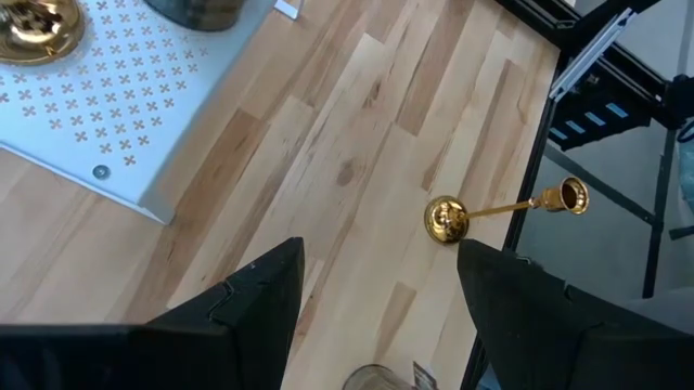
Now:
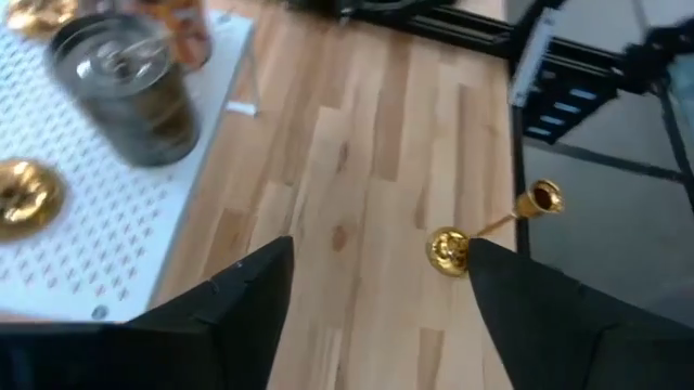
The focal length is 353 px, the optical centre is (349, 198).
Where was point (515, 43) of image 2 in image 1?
[574, 35]
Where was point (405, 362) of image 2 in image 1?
[373, 308]
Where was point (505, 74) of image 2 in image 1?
[555, 64]
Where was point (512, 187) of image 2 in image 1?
[523, 178]
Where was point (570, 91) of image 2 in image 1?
[608, 104]
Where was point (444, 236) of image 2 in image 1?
[445, 205]
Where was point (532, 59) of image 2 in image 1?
[590, 58]
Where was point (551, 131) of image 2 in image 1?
[568, 137]
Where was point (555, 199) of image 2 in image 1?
[581, 201]
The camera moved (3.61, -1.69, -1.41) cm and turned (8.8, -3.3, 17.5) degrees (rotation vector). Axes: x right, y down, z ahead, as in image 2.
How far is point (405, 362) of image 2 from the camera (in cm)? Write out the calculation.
Match in image 1: (373, 308)
Lens distortion: small
Without the rotation = (373, 308) rotated by (-8.8, 3.3, -17.5) degrees = (438, 355)
Parallax in x = 438 - 405 = 33 px
Pixels from centre = 438 - 349 = 89 px
Depth = (focal length * move right - pixels from centre * move ahead) / parallax = (353 * 3.61 - 89 * (-1.41)) / 33 = (1274.33 - (-125.49)) / 33 = 1399.82 / 33 = 42.4 cm
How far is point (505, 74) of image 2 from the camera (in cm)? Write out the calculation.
Match in image 1: (555, 64)
Lens distortion: small
Without the rotation = (555, 64) rotated by (-8.8, 3.3, -17.5) degrees = (529, 63)
Parallax in x = 529 - 505 = 24 px
Pixels from centre = 529 - 349 = 180 px
Depth = (focal length * move right - pixels from centre * move ahead) / parallax = (353 * 3.61 - 180 * (-1.41)) / 24 = (1274.33 - (-253.8)) / 24 = 1528.13 / 24 = 63.7 cm
